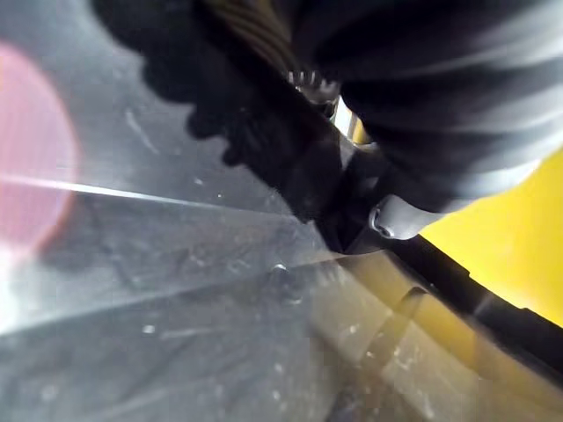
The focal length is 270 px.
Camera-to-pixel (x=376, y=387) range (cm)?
11.0 cm
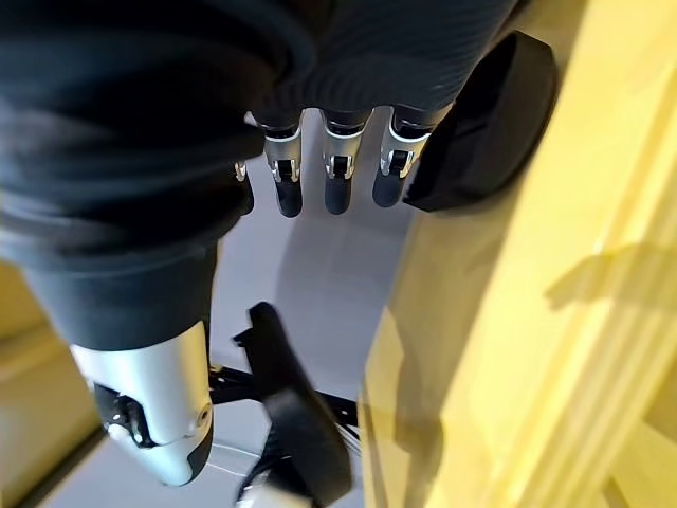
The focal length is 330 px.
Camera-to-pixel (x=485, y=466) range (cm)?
18.4 cm
